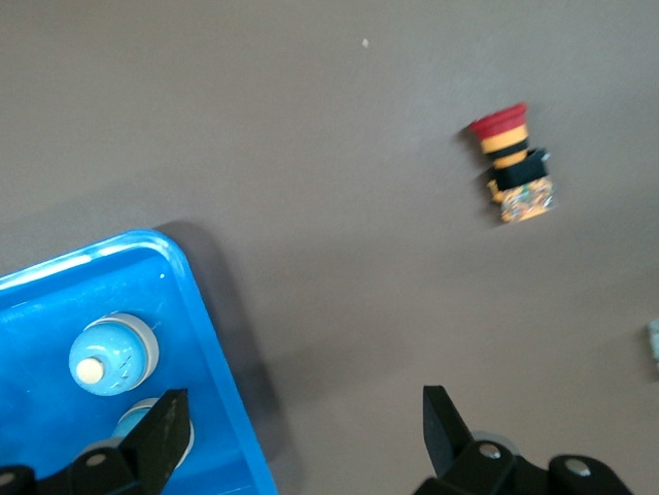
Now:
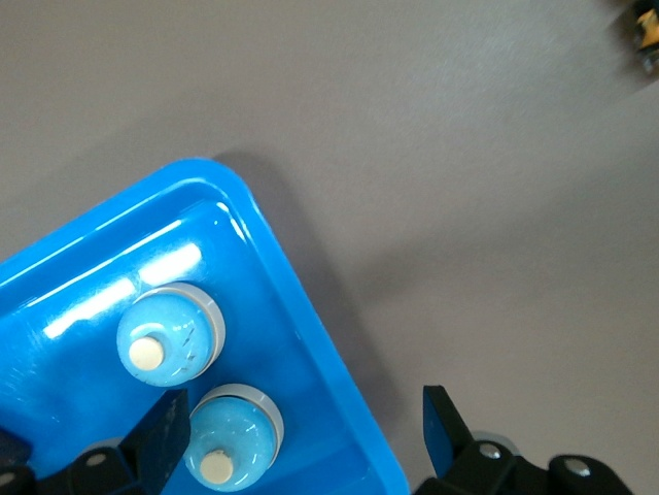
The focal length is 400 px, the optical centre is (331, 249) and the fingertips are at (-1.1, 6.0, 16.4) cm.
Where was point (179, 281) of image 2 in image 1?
[127, 312]
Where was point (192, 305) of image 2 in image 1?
[132, 335]
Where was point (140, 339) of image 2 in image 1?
[86, 359]
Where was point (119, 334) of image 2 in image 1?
[72, 352]
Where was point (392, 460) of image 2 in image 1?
[268, 476]
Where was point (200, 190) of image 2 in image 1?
[147, 251]
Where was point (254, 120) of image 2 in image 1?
[201, 199]
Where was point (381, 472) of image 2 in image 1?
[258, 484]
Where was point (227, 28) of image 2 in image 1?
[190, 126]
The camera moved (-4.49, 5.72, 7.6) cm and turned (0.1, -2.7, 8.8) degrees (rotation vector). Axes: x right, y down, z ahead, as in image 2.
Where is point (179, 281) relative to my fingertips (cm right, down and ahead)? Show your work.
Match in image 1: (127, 312)
Lens distortion: small
Without the rotation = (127, 312) rotated by (-0.1, 2.7, -8.8) degrees = (162, 340)
Shift in y = 340 - 281 = 59 px
Pixels from centre = 340 - 249 = 91 px
Depth = (focal length × move down - pixels from centre × move ahead) / shift = (400 × 5.72 - 91 × 7.6) / 59 = (2288 - 691.6) / 59 = 1596.4 / 59 = 27.1 cm
Right of the camera = (x - centre x) × depth / focal length = (179 - 331) × 27.1 / 400 = -10.3 cm
Down from the camera = (y - centre y) × depth / focal length = (281 - 249) × 27.1 / 400 = 2.2 cm
From the fingertips = (right, down, depth) - fingertips = (-10.3, 2.2, 27.1) - (-1.1, 6.0, 16.4) = (-9.2, -3.8, 10.7) cm
Is that point where the fingertips would close? no
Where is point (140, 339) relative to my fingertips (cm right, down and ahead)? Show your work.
Match in image 1: (86, 359)
Lens distortion: small
Without the rotation = (86, 359) rotated by (-0.1, 2.7, -8.8) degrees = (130, 391)
Shift in y = 391 - 339 = 52 px
Pixels from centre = 391 - 249 = 142 px
Depth = (focal length × move down - pixels from centre × move ahead) / shift = (400 × 5.72 - 142 × 7.6) / 52 = (2288 - 1079.2) / 52 = 1208.8 / 52 = 23.2 cm
Right of the camera = (x - centre x) × depth / focal length = (140 - 331) × 23.2 / 400 = -11.1 cm
Down from the camera = (y - centre y) × depth / focal length = (339 - 249) × 23.2 / 400 = 5.2 cm
From the fingertips = (right, down, depth) - fingertips = (-11.1, 5.2, 23.2) - (-1.1, 6.0, 16.4) = (-10.0, -0.8, 6.8) cm
Is that point where the fingertips would close? no
